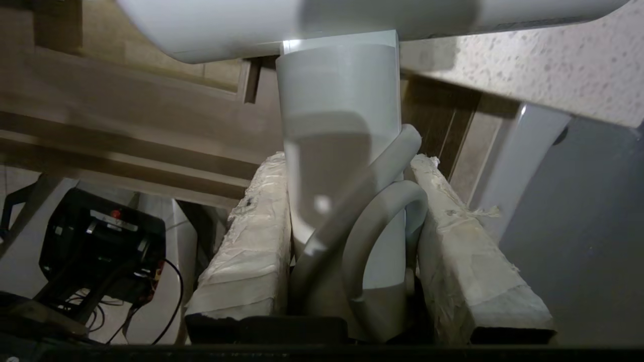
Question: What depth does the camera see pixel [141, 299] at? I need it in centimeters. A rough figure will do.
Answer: 95 cm.

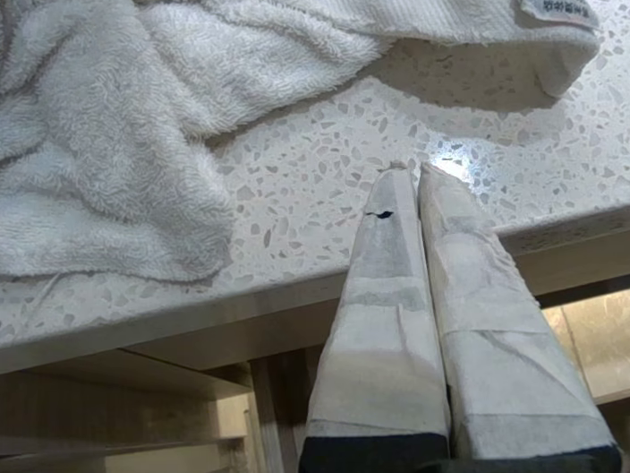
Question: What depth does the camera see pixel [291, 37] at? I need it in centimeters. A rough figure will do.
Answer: 19 cm.

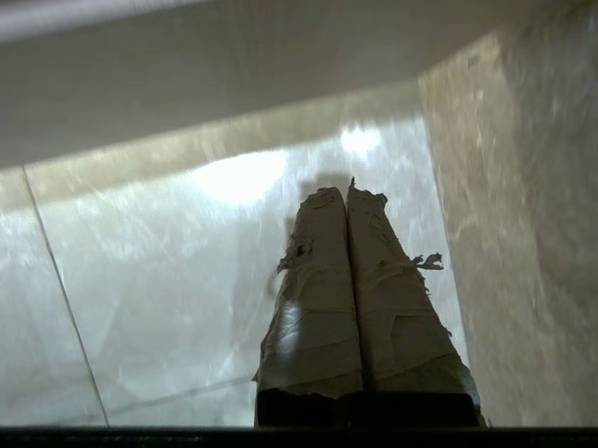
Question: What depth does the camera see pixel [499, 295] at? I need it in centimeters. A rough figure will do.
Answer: 48 cm.

